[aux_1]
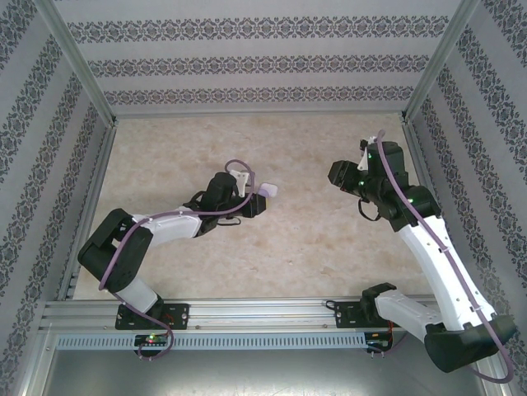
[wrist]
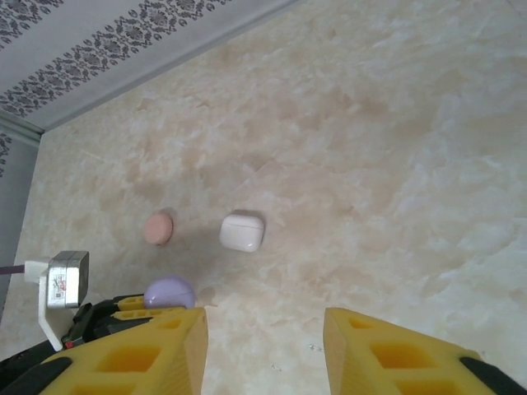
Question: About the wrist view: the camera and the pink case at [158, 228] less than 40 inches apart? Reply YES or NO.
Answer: YES

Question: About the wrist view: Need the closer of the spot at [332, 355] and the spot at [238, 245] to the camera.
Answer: spot at [332, 355]

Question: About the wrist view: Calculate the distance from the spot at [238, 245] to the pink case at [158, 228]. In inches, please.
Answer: 5.8

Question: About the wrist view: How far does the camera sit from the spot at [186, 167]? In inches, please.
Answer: 20.3

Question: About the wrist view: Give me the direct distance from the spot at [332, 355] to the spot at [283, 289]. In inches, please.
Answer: 11.9

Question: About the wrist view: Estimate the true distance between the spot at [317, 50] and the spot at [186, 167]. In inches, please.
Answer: 10.3

